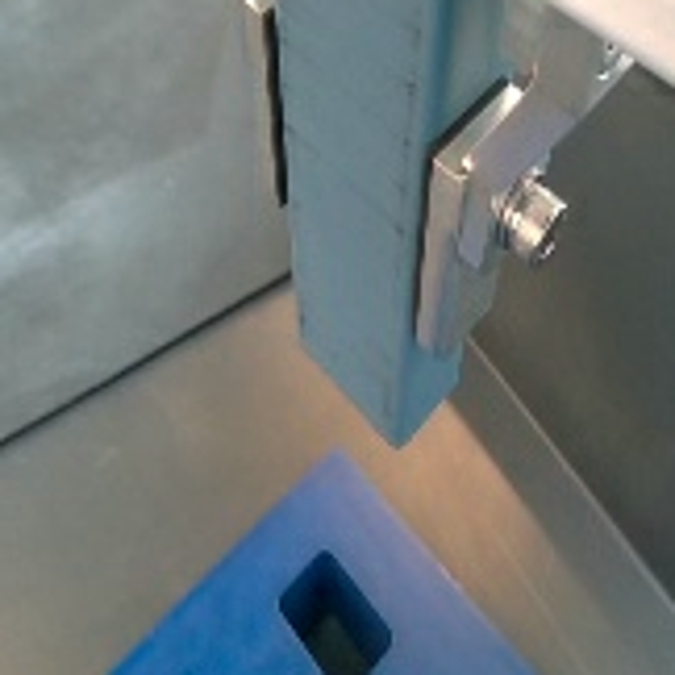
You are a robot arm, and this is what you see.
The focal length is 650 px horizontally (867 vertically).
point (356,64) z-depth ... 114 mm
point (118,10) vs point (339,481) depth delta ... 97 mm
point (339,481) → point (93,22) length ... 254 mm
